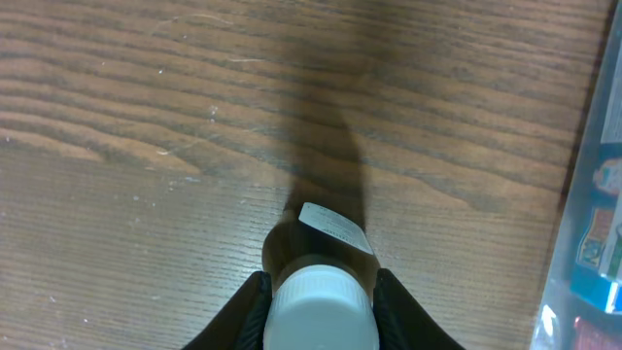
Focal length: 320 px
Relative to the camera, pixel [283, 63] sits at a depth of 0.18 m.
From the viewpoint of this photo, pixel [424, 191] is 0.18 m away.
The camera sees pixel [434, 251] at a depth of 0.19 m.
